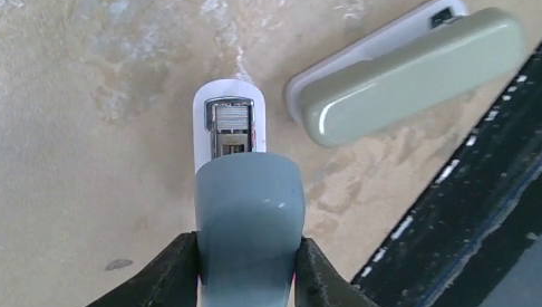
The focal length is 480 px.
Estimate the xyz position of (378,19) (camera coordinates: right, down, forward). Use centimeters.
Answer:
(5.5, -6.8, 24.7)

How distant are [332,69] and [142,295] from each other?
17.0 cm

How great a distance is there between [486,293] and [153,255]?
0.819ft

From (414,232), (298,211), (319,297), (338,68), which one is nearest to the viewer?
(319,297)

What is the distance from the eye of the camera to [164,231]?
0.25 m

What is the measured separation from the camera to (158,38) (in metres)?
0.21

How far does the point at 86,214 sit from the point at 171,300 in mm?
150

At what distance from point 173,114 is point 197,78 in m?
0.02

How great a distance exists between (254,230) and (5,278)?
178 mm

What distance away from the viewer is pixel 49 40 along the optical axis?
20.1 centimetres

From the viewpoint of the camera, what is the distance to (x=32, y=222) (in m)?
0.23

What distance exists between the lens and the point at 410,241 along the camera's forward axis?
313 mm

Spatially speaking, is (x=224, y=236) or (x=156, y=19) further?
(x=156, y=19)

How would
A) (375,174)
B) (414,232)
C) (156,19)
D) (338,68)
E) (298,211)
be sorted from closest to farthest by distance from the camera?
(298,211) < (156,19) < (338,68) < (375,174) < (414,232)

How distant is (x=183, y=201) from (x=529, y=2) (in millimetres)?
224

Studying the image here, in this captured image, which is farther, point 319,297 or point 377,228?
point 377,228

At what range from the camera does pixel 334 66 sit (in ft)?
0.79

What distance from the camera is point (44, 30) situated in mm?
199

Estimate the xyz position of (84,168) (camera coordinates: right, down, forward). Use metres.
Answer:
(-0.089, 0.007, 0.227)

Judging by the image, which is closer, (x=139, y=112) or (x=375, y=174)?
(x=139, y=112)

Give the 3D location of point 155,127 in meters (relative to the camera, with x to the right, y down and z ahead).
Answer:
(-0.055, -0.012, 0.231)

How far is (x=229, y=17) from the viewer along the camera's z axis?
22.2cm

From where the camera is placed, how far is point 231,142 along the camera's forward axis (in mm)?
173
